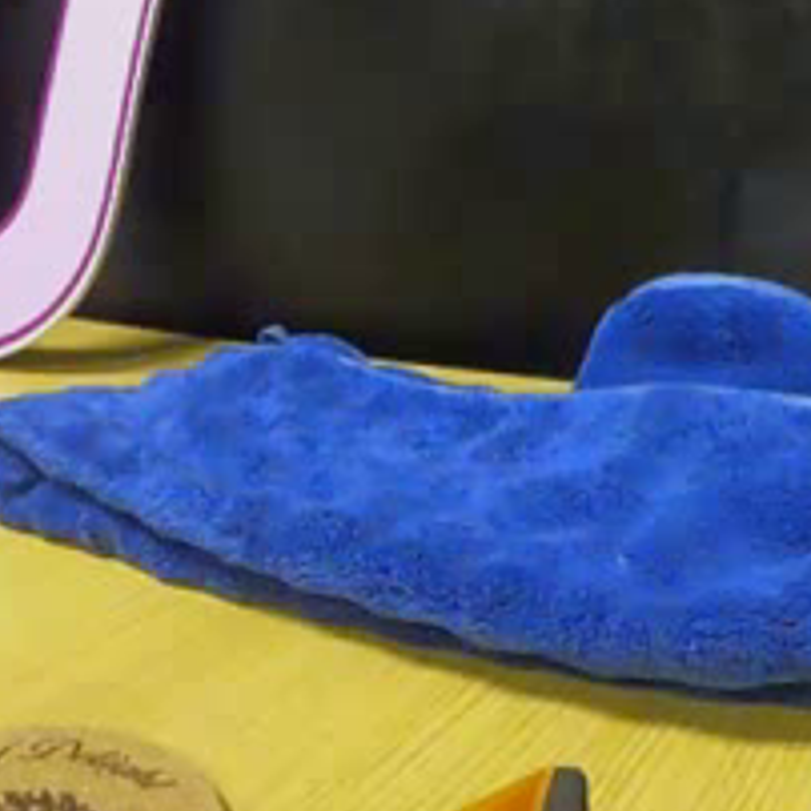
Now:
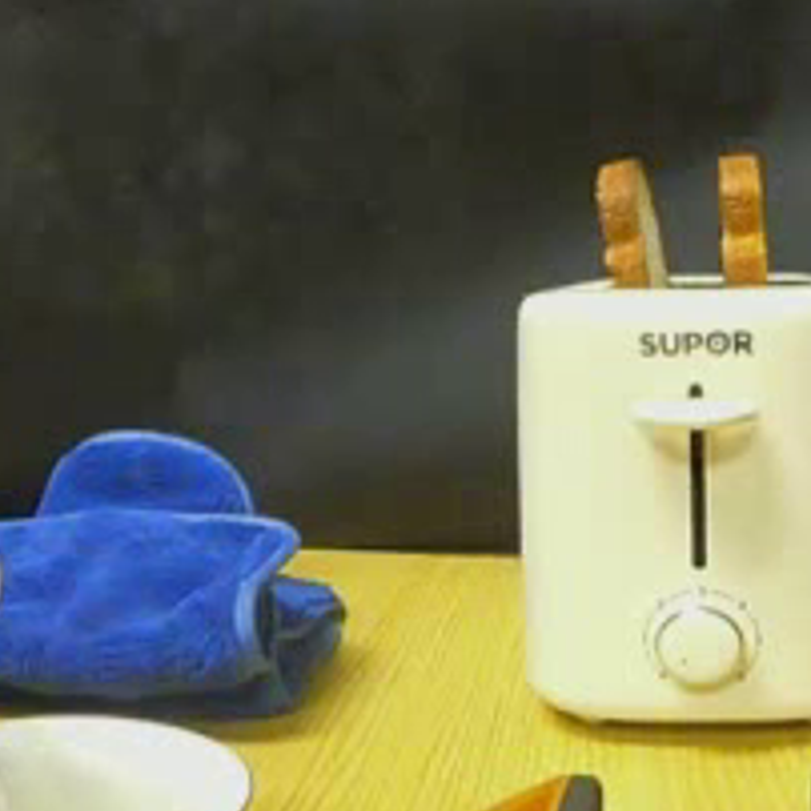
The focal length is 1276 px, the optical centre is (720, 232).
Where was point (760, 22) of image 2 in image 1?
out of view
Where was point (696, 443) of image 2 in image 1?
out of view
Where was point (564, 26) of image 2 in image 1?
out of view
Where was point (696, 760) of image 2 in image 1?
out of view
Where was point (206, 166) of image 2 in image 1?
out of view
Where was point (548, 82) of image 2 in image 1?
out of view
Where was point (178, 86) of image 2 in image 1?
out of view
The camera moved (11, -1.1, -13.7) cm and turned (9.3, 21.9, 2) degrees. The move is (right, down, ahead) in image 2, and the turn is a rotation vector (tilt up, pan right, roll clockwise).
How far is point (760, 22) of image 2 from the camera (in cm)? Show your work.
Same point in image 1: out of view, so can't triangulate
Depth: about 70.6 cm
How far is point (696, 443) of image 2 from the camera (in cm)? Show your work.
Same point in image 1: out of view, so can't triangulate
Depth: about 43.2 cm
